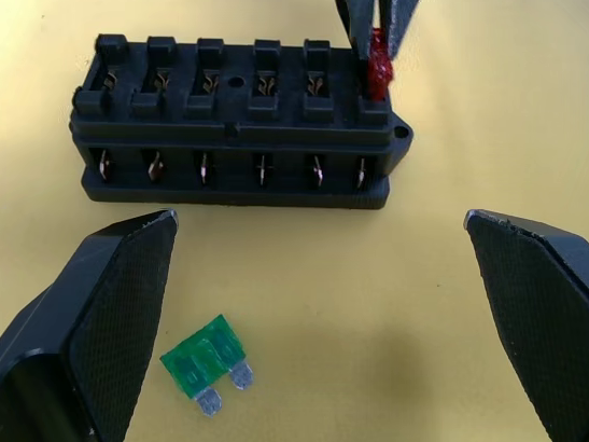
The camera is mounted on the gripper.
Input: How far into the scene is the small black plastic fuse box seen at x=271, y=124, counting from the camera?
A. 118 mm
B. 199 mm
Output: A
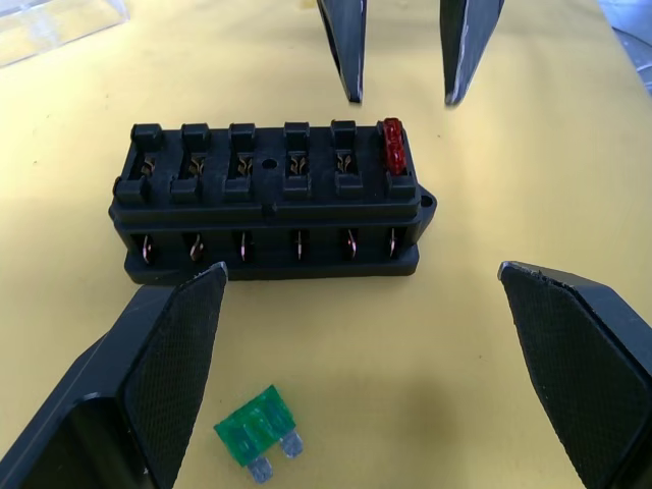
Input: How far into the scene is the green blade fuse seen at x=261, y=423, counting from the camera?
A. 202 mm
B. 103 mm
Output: B
